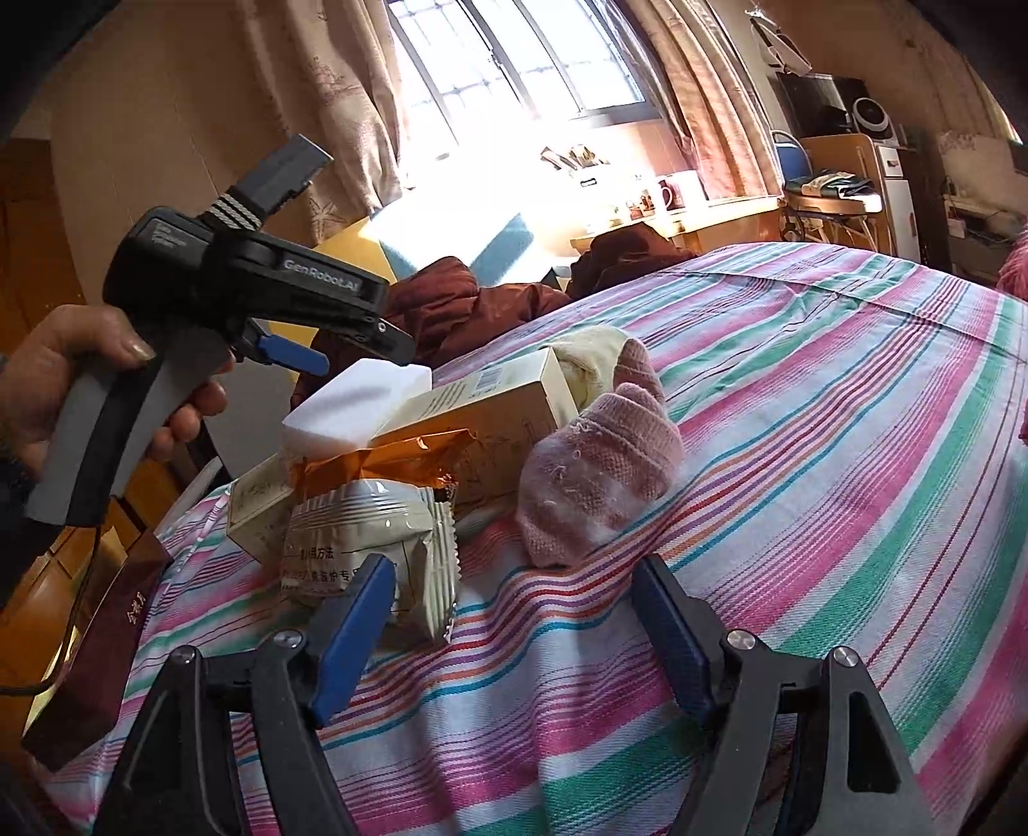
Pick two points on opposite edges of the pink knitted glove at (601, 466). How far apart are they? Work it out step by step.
Physical span: about 4.4 cm
Edge pixels: (559, 430), (650, 508)
Apparent span = sqrt((650 - 559)^2 + (508 - 430)^2) = 120 px
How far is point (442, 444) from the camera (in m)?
0.16
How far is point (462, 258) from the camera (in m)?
0.93
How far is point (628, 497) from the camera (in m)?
0.13
